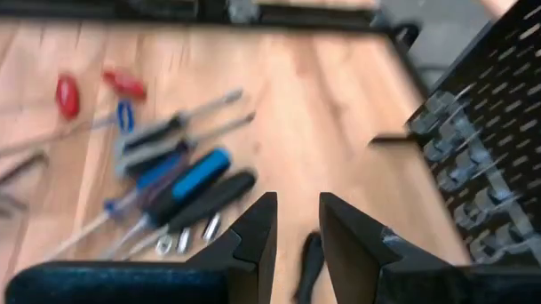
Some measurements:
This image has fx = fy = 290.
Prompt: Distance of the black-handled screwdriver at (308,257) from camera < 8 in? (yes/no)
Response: No.

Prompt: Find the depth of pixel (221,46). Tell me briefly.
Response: The camera sees pixel (221,46) at a depth of 20.1 in.

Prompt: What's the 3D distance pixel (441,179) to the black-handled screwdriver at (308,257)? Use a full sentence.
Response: Between pixel (441,179) and the black-handled screwdriver at (308,257), the distance is 8.6 in.

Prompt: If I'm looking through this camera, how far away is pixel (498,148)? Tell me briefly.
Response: Pixel (498,148) appears at a camera distance of 12.1 in.

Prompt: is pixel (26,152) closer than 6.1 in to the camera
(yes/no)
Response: No.

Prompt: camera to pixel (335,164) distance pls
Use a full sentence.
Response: In this image, the depth of pixel (335,164) is roughly 16.2 in.

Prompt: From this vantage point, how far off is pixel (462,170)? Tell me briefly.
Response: Along the camera's viewing axis, pixel (462,170) is 13.8 in out.

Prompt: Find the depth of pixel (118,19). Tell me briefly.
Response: The scene depth at pixel (118,19) is 19.4 in.

